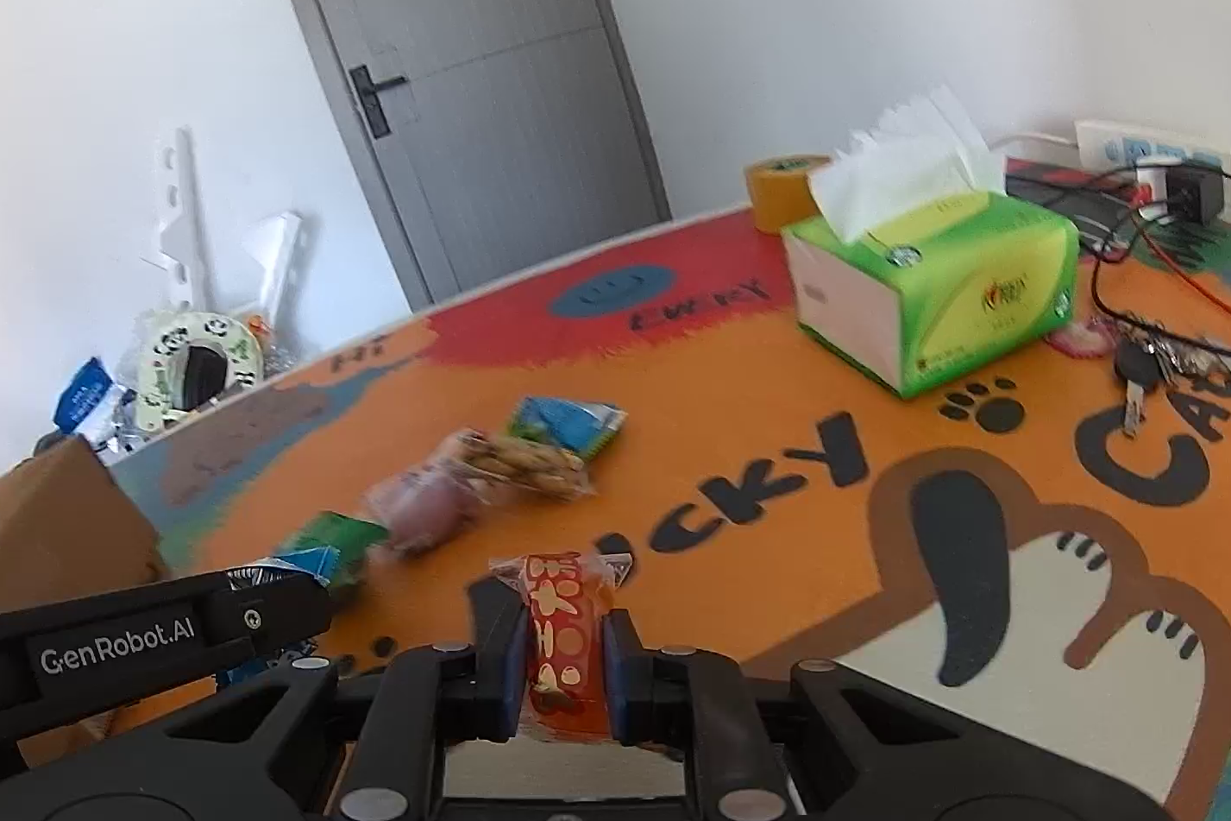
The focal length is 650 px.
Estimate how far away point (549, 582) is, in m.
0.128
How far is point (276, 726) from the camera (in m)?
0.070
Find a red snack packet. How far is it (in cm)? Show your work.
Position in the image: (560, 631)
Opposite edges: (555, 737), (562, 553)
Apparent size = √((562 − 555)² + (737 − 553)²) = 184 px
True size ≈ 3.7 cm
Distance from the camera = focal length × true size / apparent size = 650 × 3.7 / 184 = 13.1 cm
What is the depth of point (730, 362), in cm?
32.6
